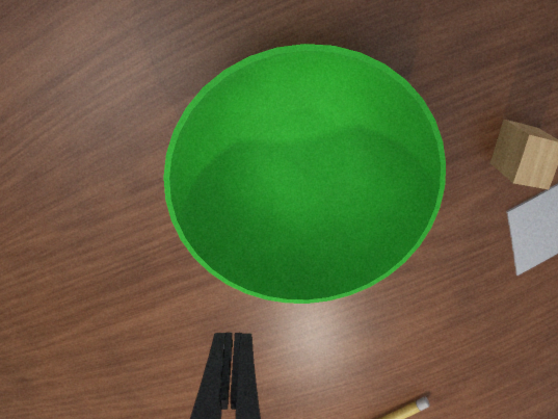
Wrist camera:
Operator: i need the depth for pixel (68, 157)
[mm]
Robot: 251
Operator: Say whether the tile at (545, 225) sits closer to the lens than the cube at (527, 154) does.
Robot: no
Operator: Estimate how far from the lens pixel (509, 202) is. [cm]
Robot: 27.6
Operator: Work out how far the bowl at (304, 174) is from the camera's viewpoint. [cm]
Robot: 25.7
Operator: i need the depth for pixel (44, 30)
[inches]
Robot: 8.2
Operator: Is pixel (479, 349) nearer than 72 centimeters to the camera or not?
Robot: yes
